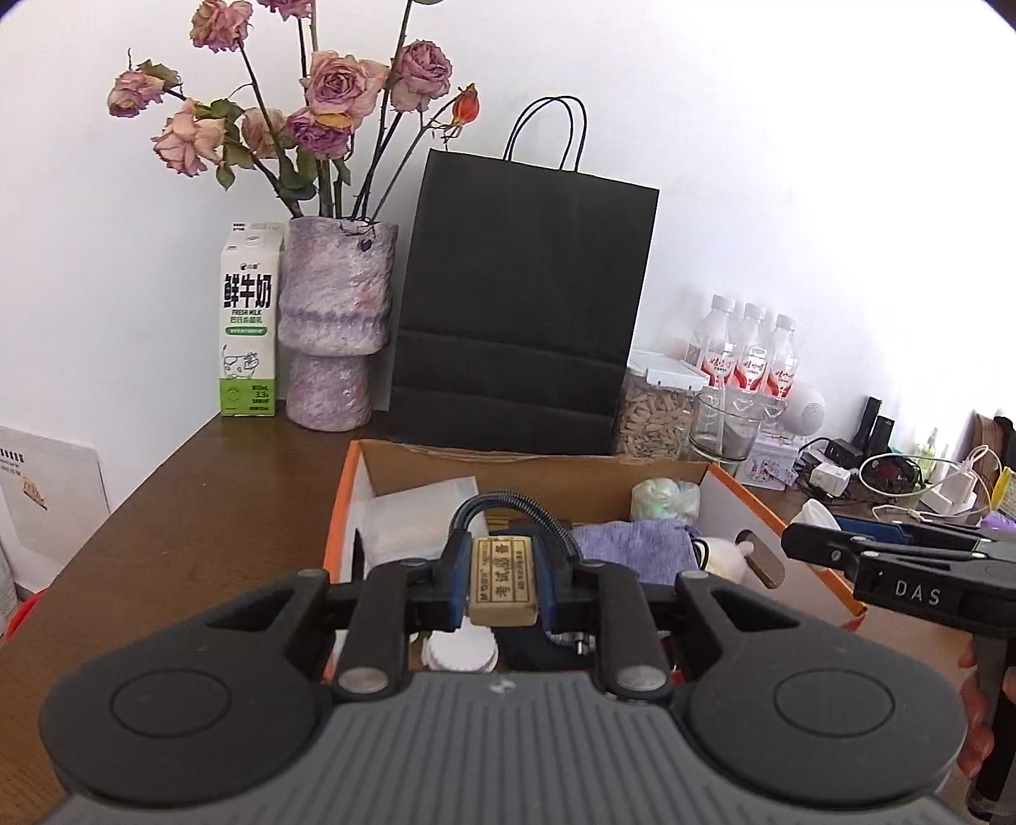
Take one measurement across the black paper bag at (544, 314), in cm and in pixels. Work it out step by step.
Real span ≈ 25.2 cm
Edge pixels: (404, 291), (633, 330)
Span in pixels = √((633 - 404)² + (330 - 291)²) = 232 px
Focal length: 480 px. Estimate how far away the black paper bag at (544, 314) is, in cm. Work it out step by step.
Depth = focal length × real span / span in pixels = 480 × 25.2 / 232 = 52.1 cm
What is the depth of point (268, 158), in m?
0.429
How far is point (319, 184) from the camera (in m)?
0.415
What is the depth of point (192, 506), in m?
0.346
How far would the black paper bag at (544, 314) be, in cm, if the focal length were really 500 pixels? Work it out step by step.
Depth = focal length × real span / span in pixels = 500 × 25.2 / 232 = 54.3 cm
